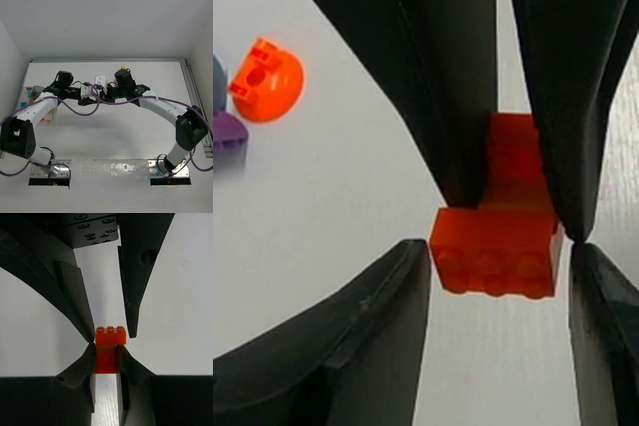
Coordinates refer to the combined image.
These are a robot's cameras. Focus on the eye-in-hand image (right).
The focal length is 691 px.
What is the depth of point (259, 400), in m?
0.064
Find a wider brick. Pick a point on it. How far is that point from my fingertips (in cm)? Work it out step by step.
Where the fingertips would meet: at (495, 259), depth ≈ 14.9 cm
Wider brick: at (497, 250), depth ≈ 13.5 cm
Ahead = object depth - fingertip depth = 13.5 - 14.9 = -1.4 cm
Right of the fingertips ≈ 0.1 cm
Down from the fingertips ≈ -0.3 cm
Total distance = sqrt(ahead^2 + right^2 + down^2) = sqrt((-1.4)^2 + 0.1^2 + (-0.3)^2) = 1.4 cm
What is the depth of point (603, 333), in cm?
9.4
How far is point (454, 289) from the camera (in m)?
0.143
